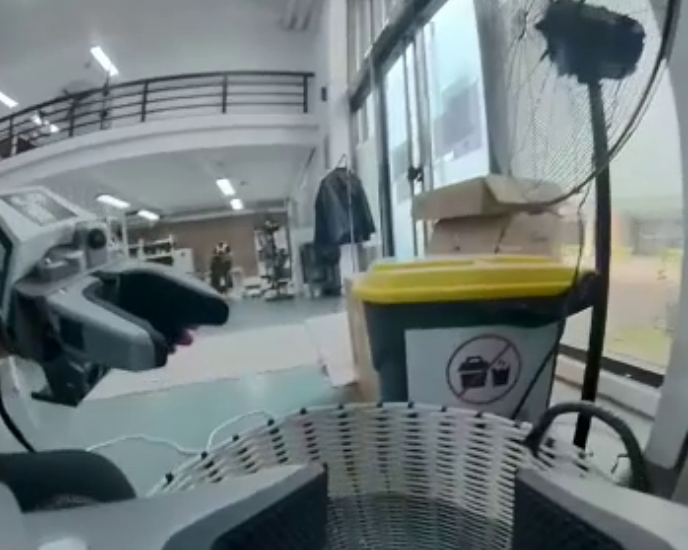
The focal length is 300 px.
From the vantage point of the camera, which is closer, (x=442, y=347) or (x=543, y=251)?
(x=442, y=347)

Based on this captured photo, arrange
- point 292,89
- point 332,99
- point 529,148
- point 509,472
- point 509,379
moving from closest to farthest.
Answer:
point 509,472 → point 509,379 → point 529,148 → point 332,99 → point 292,89

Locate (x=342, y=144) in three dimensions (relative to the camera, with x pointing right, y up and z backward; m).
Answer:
(-0.065, 1.686, -3.858)

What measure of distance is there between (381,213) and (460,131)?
4.483 ft

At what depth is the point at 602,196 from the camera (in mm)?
462

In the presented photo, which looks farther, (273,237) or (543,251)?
(273,237)

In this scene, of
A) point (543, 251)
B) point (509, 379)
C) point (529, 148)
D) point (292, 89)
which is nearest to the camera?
point (509, 379)

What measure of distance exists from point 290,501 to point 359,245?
3562mm

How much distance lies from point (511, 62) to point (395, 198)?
64.62 inches

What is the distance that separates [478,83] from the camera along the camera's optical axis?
1.50 m

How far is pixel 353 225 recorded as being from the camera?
304.8 centimetres

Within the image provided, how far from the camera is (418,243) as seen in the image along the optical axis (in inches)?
91.05

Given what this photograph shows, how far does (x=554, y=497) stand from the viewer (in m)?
0.05

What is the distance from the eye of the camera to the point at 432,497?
29.5cm

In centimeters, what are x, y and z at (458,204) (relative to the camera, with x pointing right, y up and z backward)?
(38.6, 25.7, -98.5)

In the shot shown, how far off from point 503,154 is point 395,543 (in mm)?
1616

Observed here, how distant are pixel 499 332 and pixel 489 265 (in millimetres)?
109

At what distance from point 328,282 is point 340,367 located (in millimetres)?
2945

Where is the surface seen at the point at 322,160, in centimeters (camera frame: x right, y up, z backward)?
(-33.8, 162.8, -429.7)

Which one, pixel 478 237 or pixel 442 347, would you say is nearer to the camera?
pixel 442 347

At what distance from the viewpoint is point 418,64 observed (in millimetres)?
2100

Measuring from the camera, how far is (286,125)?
14.925 ft

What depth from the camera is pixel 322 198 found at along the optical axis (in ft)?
10.21
